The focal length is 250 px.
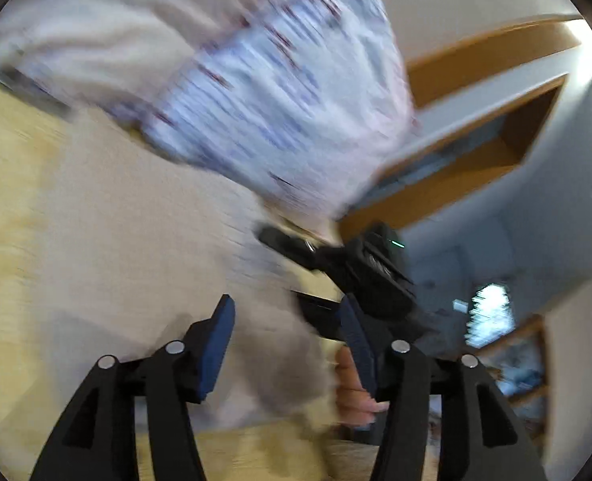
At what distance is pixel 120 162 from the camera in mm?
169

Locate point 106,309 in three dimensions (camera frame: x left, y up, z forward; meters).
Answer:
(0.120, -0.044, 0.117)

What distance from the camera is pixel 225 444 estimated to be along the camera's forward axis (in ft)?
0.448

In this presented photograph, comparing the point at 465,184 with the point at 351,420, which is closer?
the point at 351,420

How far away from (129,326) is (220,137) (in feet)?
0.642

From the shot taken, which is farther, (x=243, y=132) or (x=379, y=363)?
(x=243, y=132)

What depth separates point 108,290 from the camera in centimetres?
12.4

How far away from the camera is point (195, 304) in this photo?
0.607ft

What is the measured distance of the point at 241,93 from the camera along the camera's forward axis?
0.214 m

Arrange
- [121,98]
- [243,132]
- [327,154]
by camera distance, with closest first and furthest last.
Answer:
[121,98], [243,132], [327,154]

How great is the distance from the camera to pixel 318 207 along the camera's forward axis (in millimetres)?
396

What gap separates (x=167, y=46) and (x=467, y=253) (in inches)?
175.57

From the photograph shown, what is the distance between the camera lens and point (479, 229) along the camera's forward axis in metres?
3.324

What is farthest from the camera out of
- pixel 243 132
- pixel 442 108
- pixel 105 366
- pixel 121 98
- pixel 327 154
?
pixel 442 108

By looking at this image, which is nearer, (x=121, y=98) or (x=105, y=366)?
(x=105, y=366)

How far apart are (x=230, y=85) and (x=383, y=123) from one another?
0.262 meters

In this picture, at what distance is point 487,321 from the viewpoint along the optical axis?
3.176 m

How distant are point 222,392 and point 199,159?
0.223m

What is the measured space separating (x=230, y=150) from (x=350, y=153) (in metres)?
0.184

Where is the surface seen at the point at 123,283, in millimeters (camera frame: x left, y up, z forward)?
(118, -30, 136)

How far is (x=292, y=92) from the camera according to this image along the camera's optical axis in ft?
0.783

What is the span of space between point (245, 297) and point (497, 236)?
4487mm

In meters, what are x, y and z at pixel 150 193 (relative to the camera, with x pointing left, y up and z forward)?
(0.130, 0.043, 0.190)
